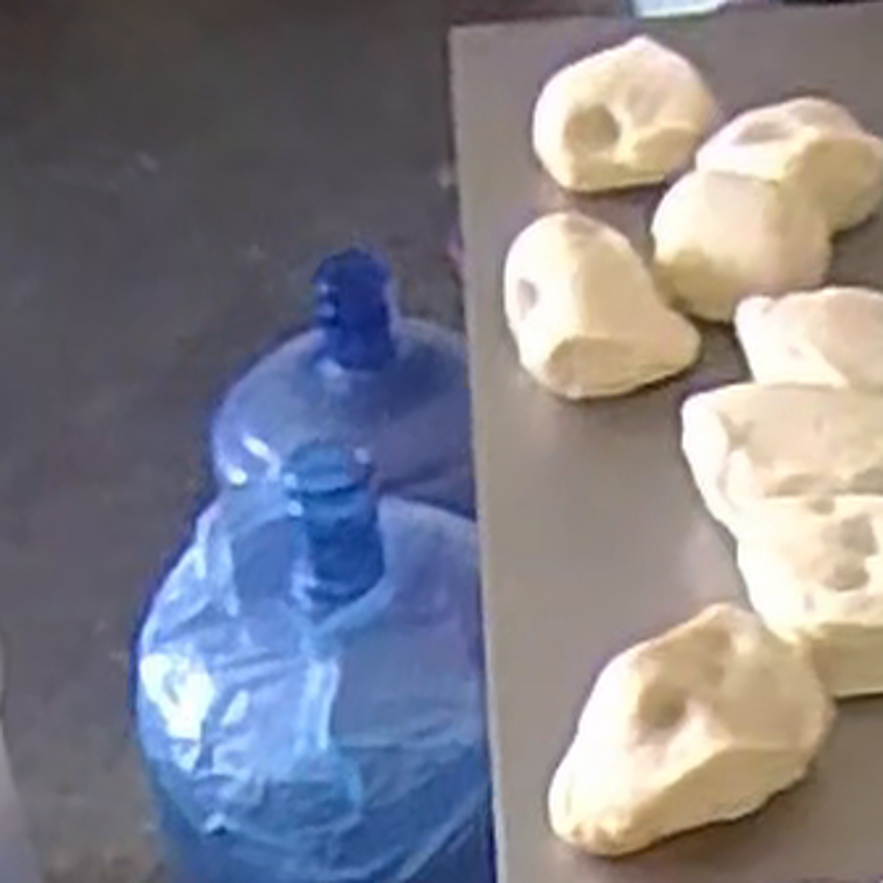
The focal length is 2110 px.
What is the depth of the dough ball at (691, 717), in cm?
63.9
